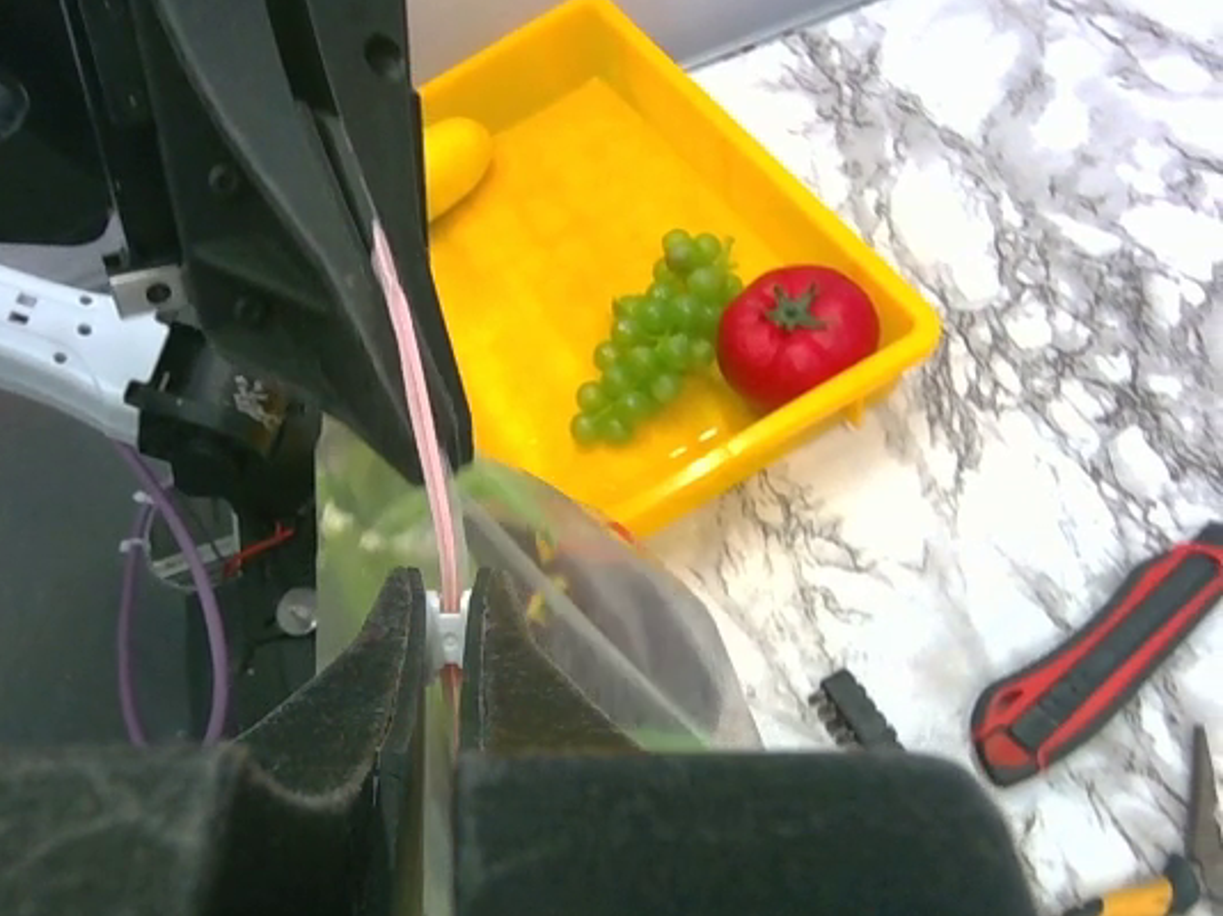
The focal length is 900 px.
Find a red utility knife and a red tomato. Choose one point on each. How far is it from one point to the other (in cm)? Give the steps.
Red utility knife: at (1036, 713), depth ≈ 38.7 cm
Red tomato: at (798, 328), depth ≈ 45.2 cm
Offset across the image ≈ 19.5 cm
Depth offset = 45.2 − 38.7 = 6.5 cm
Total distance = √(offset across the image² + depth offset²) = √(19.5² + 6.5²) = 20.6 cm
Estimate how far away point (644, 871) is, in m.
0.03
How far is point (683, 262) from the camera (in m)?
0.52
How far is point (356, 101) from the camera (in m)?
0.17
